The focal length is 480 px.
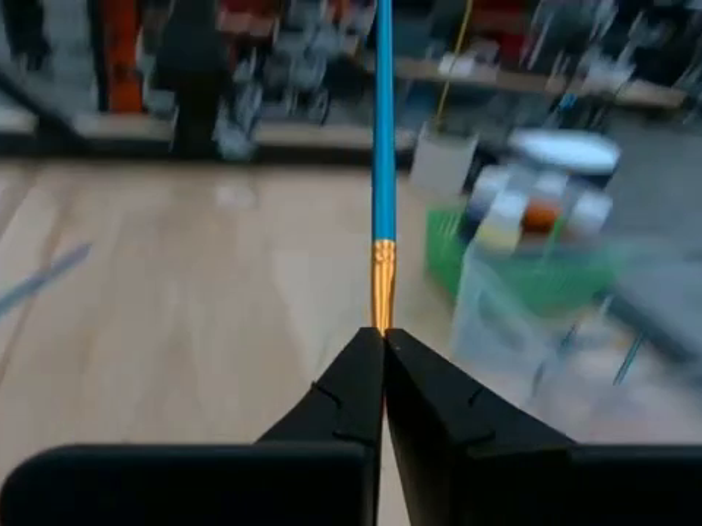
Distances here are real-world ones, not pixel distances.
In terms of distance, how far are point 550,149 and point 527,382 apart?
1.749 metres

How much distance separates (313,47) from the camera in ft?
6.749

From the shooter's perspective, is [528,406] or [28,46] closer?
[528,406]

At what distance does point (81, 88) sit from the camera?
8.010ft

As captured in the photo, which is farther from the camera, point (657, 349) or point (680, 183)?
point (680, 183)

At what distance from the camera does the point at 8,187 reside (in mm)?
475

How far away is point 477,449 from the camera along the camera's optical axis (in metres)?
0.056

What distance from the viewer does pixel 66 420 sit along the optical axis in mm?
261

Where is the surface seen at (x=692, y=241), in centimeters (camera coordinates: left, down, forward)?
(-207.6, -12.9, 292.3)

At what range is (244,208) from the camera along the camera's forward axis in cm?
51.8

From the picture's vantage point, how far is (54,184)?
1.631 feet

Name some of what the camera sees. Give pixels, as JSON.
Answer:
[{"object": "blue handle", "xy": [385, 132]}, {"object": "gold ferrule", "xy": [379, 292]}]

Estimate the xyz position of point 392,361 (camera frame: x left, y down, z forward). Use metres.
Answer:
(-0.008, 0.018, 0.089)

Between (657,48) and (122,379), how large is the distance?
5.884 m

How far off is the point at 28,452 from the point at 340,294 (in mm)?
243

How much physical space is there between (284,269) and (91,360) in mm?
177

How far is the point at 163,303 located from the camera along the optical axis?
361 millimetres
